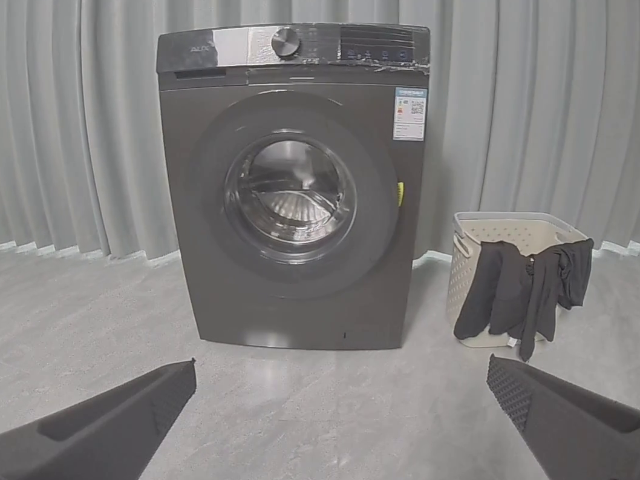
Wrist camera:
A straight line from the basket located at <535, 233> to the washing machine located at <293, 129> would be 874 millimetres long.
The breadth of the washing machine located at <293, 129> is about 579 millimetres.
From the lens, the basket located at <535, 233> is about 963 millimetres away.
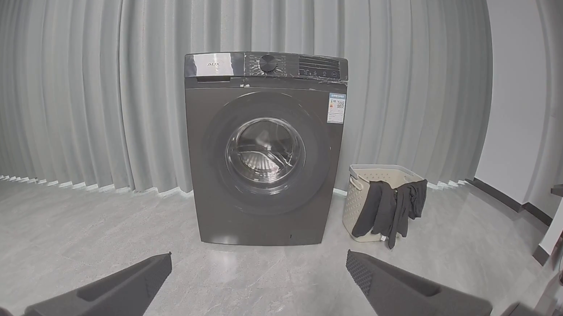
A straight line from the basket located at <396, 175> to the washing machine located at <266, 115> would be 893 millimetres long.
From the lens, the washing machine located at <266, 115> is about 657 millimetres away.
